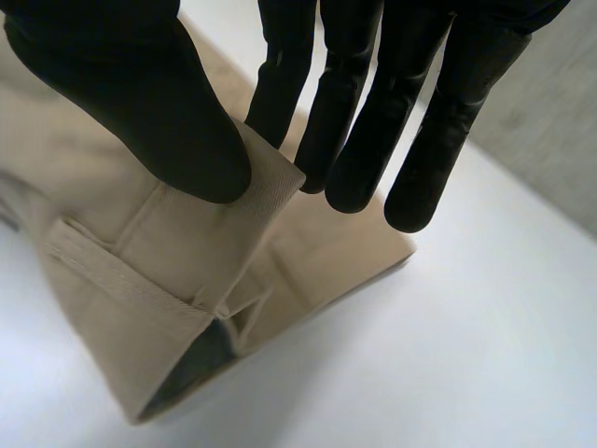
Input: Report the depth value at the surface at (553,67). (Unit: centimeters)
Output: about 56 cm
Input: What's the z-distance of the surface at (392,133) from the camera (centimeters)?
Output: about 12 cm
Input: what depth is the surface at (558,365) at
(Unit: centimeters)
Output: about 33 cm
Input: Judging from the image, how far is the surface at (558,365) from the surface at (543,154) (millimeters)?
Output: about 409 mm
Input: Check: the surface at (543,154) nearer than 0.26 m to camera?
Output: no
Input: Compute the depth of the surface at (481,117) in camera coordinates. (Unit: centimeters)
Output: about 65 cm
